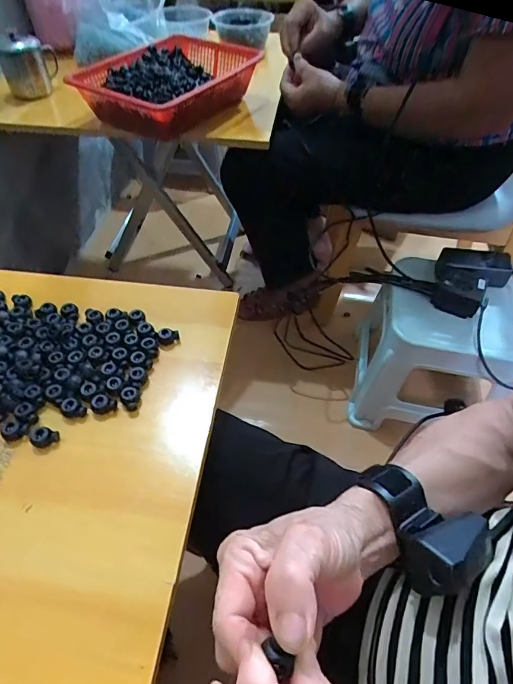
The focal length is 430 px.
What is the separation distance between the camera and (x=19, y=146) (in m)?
1.084

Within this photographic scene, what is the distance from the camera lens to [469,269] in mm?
811

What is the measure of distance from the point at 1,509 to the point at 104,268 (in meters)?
1.146

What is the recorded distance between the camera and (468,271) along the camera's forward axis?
0.809 meters

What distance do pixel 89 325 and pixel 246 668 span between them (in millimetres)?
345

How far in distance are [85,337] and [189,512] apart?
210 millimetres

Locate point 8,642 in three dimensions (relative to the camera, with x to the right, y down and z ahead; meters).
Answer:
(-0.160, 0.193, 0.274)

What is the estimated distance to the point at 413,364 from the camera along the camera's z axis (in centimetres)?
78.7

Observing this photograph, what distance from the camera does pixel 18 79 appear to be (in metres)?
0.839

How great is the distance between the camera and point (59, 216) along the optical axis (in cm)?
123.2

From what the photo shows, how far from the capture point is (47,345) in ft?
1.393

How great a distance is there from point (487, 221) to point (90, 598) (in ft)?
2.894

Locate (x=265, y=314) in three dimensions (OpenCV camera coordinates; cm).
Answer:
(2.3, -7.5, 115.9)

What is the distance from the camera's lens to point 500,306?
2.609 feet

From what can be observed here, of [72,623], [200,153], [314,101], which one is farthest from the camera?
[200,153]

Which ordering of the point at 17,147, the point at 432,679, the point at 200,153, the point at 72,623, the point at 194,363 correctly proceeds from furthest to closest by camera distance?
the point at 200,153
the point at 17,147
the point at 194,363
the point at 72,623
the point at 432,679

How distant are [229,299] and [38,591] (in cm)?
31.9

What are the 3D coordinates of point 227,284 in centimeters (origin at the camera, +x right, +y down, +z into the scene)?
(-8.5, -16.8, 123.3)

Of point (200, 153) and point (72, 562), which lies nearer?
point (72, 562)

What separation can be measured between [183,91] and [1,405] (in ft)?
1.916

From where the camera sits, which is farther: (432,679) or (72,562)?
(72,562)

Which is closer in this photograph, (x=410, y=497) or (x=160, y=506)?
(x=410, y=497)

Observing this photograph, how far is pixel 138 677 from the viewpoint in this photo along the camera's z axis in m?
0.266
